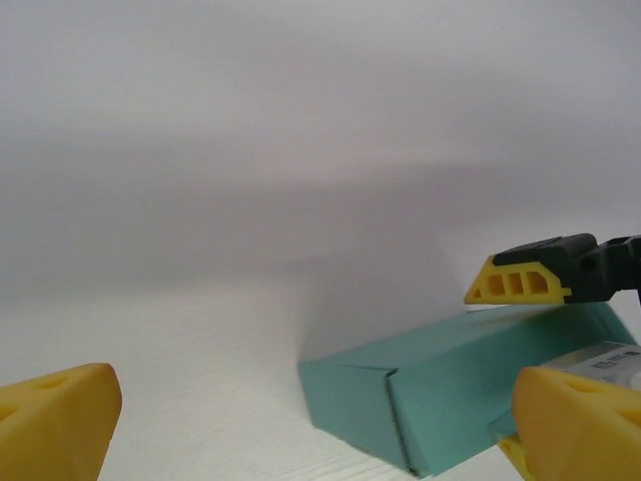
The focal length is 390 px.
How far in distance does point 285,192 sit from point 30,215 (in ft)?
0.489

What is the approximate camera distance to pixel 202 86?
26.9 centimetres

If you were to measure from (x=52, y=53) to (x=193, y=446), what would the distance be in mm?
244

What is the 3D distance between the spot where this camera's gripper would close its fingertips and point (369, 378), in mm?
84

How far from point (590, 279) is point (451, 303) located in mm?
142

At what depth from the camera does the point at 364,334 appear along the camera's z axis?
272 mm

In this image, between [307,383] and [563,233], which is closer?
[307,383]

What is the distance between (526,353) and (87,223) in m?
0.240

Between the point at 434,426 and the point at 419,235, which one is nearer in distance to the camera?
the point at 434,426

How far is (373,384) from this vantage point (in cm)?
16.9

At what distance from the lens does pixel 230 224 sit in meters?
0.253

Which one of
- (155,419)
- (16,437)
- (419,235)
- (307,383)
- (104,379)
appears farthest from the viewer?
(419,235)

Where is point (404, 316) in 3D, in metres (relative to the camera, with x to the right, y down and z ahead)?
(0.064, 0.055, 0.288)

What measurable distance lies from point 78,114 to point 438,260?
0.268m

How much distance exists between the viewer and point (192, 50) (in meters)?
0.272

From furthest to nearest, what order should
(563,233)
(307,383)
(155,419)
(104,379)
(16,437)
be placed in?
(563,233)
(307,383)
(155,419)
(104,379)
(16,437)

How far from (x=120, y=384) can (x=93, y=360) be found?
0.062 feet

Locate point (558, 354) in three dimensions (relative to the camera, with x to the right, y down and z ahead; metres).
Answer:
(0.120, 0.056, 0.193)

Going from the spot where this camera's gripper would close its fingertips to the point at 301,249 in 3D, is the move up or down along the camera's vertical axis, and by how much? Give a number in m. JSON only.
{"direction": "up", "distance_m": 0.029}

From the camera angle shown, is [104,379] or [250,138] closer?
[104,379]

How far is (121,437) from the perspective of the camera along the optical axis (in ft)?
0.658

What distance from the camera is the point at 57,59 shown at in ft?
0.770

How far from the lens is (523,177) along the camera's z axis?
380mm

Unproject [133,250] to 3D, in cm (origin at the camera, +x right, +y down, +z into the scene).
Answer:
(-10.6, 0.5, 22.6)

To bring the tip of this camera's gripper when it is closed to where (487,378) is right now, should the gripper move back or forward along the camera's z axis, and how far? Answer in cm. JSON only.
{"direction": "forward", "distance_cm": 8.0}

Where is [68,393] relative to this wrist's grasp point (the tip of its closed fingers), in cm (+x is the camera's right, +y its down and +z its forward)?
(-5.0, -0.5, -1.7)

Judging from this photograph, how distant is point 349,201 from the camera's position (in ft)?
0.962
